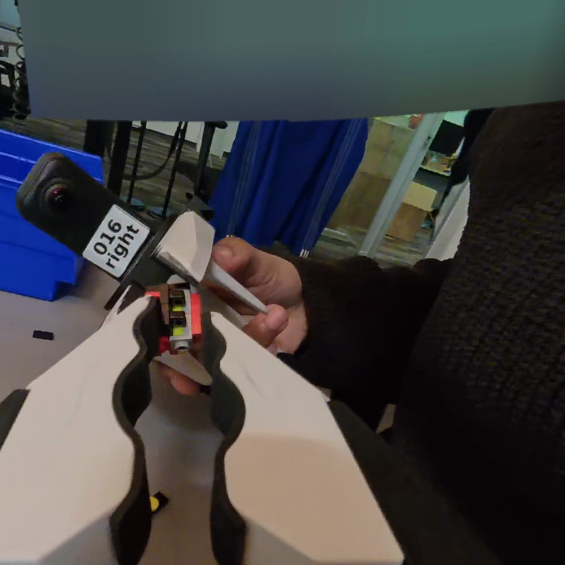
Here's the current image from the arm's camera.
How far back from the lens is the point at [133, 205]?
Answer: around 3191 mm
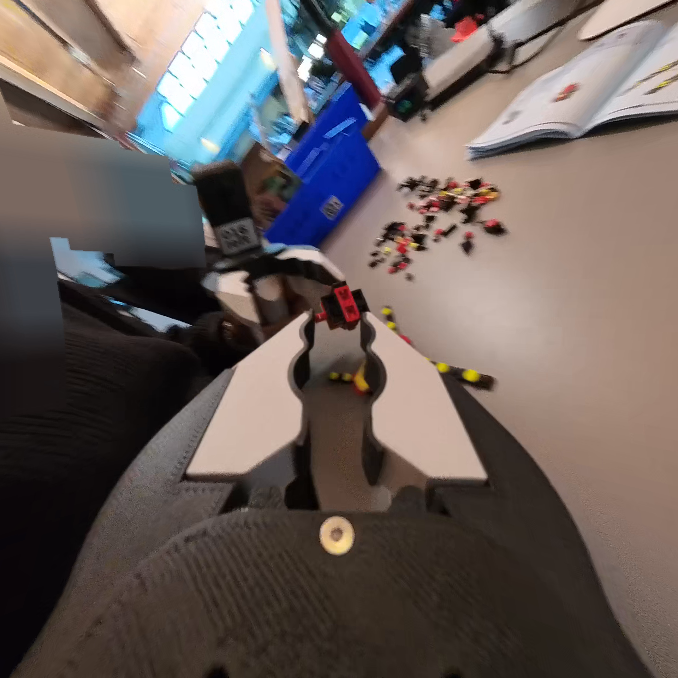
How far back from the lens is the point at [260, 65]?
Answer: around 4692 mm
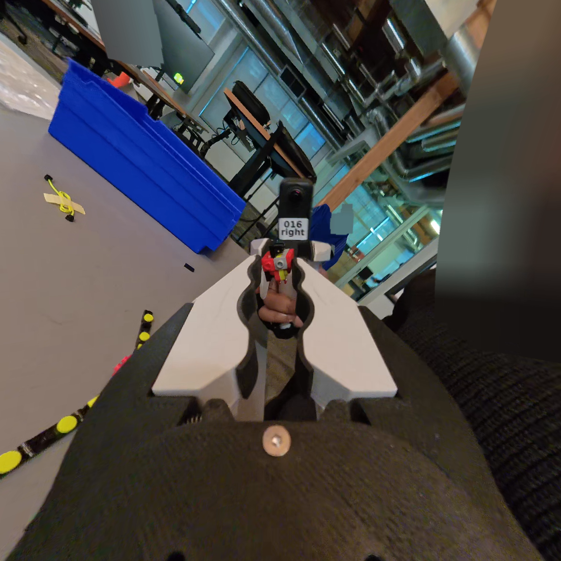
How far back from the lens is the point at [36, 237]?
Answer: around 207 mm
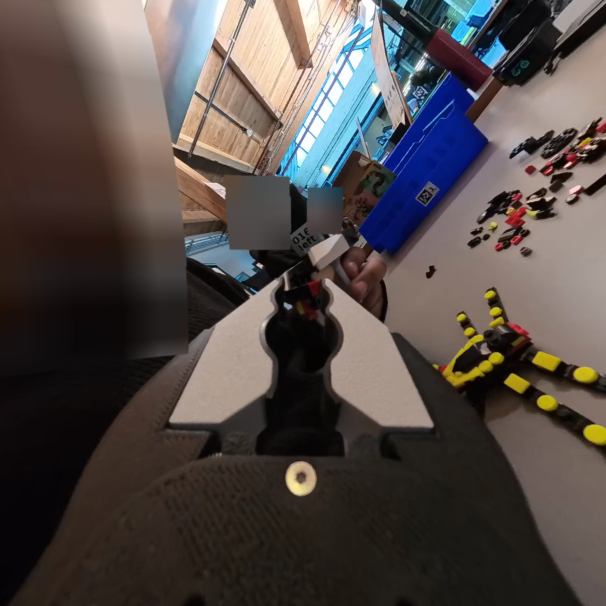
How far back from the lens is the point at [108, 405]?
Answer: around 173 mm
